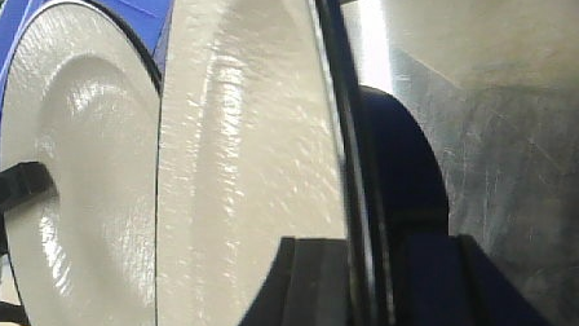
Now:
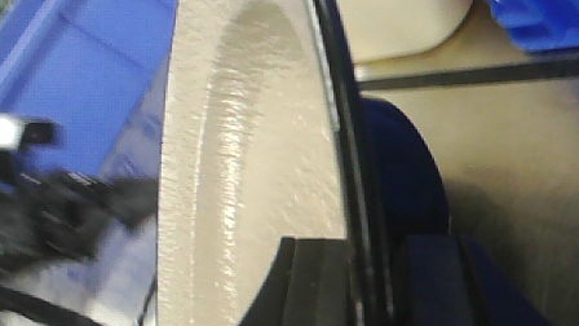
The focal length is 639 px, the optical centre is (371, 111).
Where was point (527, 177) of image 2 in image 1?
[521, 50]
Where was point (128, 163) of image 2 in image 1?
hidden
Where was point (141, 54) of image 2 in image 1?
[145, 1]
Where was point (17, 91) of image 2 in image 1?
hidden
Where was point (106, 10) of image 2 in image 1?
out of view
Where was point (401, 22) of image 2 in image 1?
out of view
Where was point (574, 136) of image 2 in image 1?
out of view
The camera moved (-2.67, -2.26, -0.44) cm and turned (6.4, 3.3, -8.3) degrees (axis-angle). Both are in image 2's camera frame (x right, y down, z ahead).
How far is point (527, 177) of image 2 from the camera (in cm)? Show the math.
Same point in image 1: (521, 50)
Lens distortion: small
Without the rotation = (521, 50) rotated by (-6.4, -3.3, 8.3) degrees = (484, 141)
Shift in x = 484 - 527 = -43 px
Pixels from centre = 484 - 371 = 113 px
Depth = (focal length * move right - pixels from centre * move ahead) / shift = (639 * (-2.67) - 113 * (-0.44)) / (-43) = (-1706.13 - (-49.72)) / (-43) = -1656.41 / (-43) = 38.5 cm
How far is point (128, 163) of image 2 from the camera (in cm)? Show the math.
Same point in image 1: hidden, so can't triangulate
Estimated depth: about 77.6 cm
